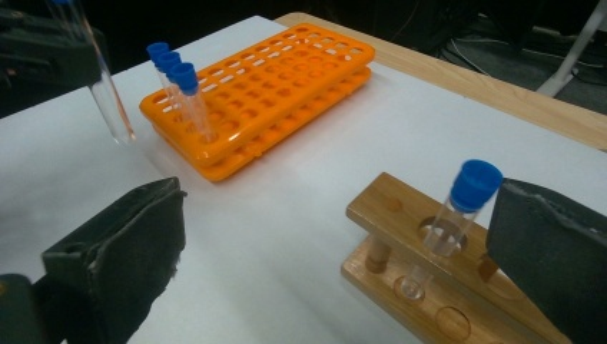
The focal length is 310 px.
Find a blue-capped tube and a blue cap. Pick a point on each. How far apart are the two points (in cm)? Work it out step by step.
Blue-capped tube: pixel (192, 106), depth ≈ 23.9 cm
Blue cap: pixel (477, 182), depth ≈ 12.2 cm
Gap across the image ≈ 16.3 cm
Depth gap = 23.9 − 12.2 = 11.7 cm
Straight-line distance = √(gap across the image² + depth gap²) = √(16.3² + 11.7²) = 20.1 cm
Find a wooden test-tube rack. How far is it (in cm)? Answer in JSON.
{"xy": [467, 311], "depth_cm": 19.1}
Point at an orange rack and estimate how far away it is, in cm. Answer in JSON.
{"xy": [275, 85], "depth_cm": 32.5}
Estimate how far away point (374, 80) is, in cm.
39.9
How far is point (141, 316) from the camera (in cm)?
6.7
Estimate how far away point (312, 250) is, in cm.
24.4
